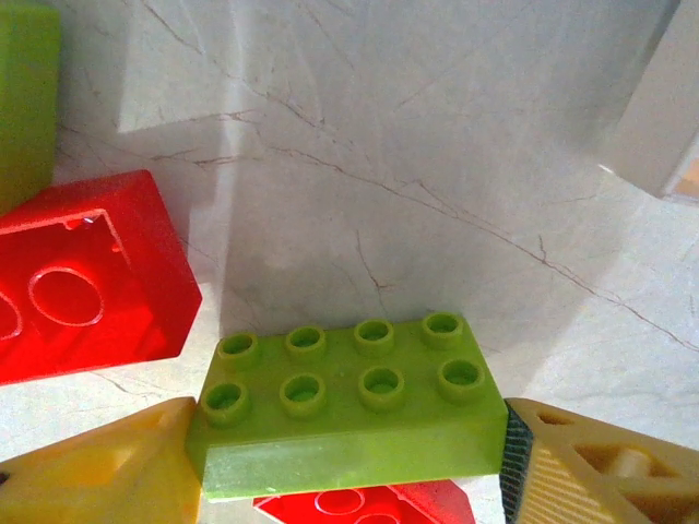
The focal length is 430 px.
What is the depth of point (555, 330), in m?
0.113
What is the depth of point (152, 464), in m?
0.070
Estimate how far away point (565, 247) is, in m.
0.100
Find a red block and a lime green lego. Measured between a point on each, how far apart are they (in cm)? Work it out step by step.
Red block: pixel (423, 502), depth ≈ 11.1 cm
Lime green lego: pixel (377, 403), depth ≈ 8.2 cm
Gap in the image plane ≈ 3.8 cm
Depth gap = 11.1 - 8.2 = 2.9 cm
Distance = √(gap in the image plane² + depth gap²) = √(3.8² + 2.9²) = 4.8 cm
